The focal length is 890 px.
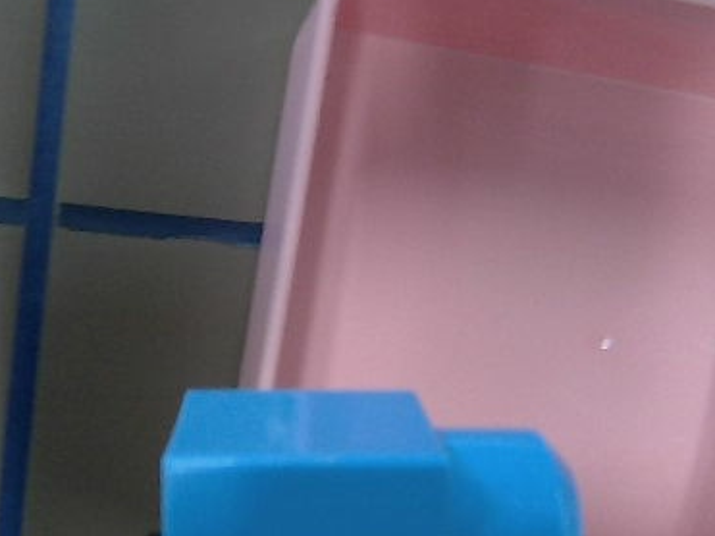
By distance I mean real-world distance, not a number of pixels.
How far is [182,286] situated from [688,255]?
22.1 cm

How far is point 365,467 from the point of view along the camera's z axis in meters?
0.113

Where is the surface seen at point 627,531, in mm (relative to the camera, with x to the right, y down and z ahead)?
(120, 117, 410)

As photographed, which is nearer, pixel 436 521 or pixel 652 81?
pixel 436 521

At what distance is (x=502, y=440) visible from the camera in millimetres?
135

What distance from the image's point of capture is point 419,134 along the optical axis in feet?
1.203

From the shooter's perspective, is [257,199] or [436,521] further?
[257,199]

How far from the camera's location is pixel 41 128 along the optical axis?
1.104ft

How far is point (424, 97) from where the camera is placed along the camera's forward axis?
36.6 centimetres

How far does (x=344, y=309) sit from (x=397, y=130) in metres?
0.076

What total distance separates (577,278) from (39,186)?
0.741 feet

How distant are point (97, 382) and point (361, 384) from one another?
0.107m

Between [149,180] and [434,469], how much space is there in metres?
0.257

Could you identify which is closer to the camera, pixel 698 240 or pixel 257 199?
pixel 257 199

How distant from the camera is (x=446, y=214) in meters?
0.373

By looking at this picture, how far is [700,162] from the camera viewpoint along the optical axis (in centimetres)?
40.0

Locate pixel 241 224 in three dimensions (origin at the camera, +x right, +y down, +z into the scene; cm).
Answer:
(-4.6, -1.7, 35.7)

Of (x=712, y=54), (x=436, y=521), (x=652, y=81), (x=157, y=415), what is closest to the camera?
(x=436, y=521)

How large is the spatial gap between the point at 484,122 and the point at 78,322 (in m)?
0.184

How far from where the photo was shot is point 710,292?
407 mm

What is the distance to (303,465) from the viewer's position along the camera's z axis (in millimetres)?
112

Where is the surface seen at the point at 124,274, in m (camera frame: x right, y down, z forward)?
(-0.092, 0.003, 0.349)

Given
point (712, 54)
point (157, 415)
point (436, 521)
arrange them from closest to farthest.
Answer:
1. point (436, 521)
2. point (712, 54)
3. point (157, 415)
